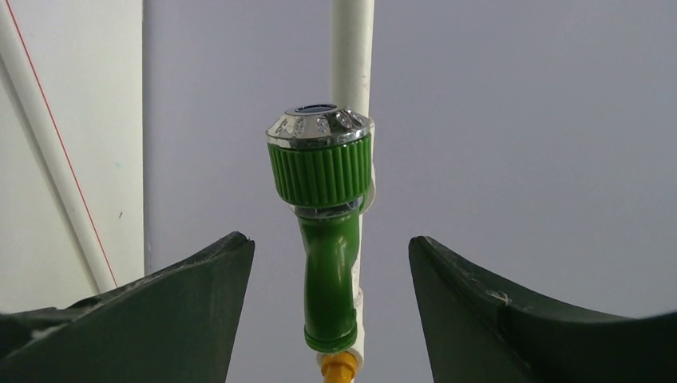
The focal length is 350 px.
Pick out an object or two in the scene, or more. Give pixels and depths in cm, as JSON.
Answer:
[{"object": "tap", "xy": [326, 239], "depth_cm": 12.8}]

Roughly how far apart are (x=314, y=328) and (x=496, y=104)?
0.630m

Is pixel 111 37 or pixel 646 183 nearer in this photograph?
pixel 111 37

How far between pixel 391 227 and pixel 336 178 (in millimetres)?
554

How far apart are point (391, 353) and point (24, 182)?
2.089 ft

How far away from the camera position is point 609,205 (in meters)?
0.638

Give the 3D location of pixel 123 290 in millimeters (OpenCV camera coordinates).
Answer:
(-51, 24, 82)

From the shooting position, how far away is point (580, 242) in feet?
2.113

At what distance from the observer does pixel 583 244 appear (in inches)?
25.35

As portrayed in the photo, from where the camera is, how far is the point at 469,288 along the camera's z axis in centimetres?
8.2

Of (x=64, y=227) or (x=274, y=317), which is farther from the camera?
(x=274, y=317)

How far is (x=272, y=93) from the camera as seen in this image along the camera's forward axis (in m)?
0.662

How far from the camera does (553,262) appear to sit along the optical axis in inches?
25.49

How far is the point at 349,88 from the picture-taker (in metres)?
0.202

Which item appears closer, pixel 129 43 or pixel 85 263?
pixel 85 263

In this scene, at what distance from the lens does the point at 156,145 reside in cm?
66.5

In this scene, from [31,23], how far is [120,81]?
16.7 centimetres

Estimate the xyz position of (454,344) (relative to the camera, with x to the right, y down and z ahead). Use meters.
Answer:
(0.032, 0.041, 0.091)
